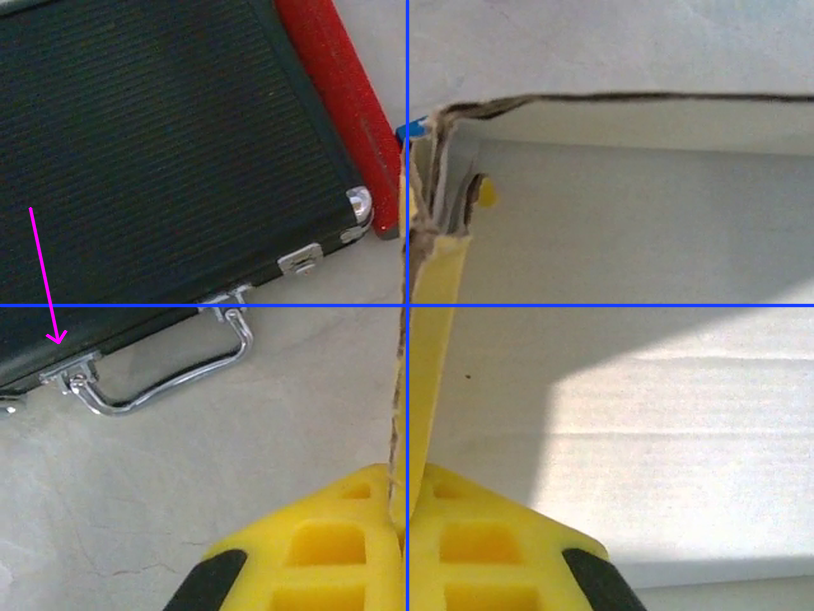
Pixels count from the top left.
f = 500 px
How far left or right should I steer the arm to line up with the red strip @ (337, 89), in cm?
Something like 4.0 cm left.

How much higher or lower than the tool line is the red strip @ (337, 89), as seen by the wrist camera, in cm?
Should be 5.7 cm up.

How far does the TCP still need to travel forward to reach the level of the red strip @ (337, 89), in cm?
28.5 cm ahead.

